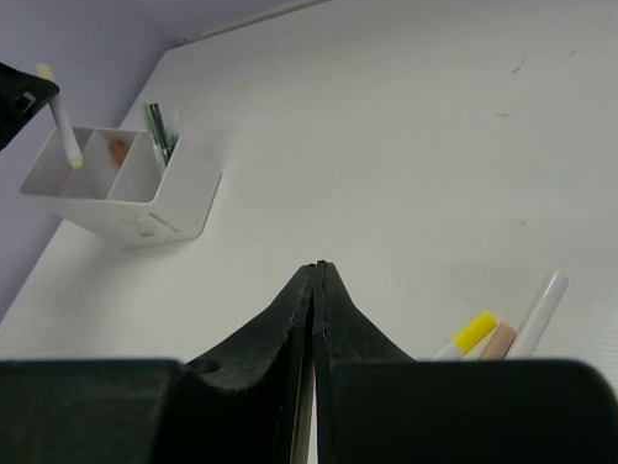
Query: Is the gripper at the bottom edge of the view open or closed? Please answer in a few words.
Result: It appears closed.
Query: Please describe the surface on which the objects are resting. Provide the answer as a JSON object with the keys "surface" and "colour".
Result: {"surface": "flat tabletop", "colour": "white"}
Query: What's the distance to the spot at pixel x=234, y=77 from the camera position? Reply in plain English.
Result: Depth: 68.7 cm.
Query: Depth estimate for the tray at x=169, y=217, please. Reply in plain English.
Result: 51.2 cm or so.
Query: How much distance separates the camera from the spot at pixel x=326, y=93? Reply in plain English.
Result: Roughly 54.4 cm.
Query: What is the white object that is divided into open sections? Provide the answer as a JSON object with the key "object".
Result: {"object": "compartmented organiser"}
